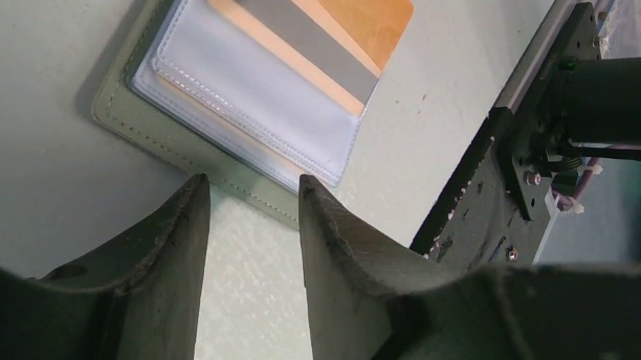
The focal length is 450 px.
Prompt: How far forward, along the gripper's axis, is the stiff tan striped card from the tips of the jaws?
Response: About 0.059 meters

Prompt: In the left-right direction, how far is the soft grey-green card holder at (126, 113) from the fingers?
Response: Left: 0.037 meters

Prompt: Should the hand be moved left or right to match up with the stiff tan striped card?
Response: Right

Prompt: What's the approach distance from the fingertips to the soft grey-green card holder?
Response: About 0.008 meters

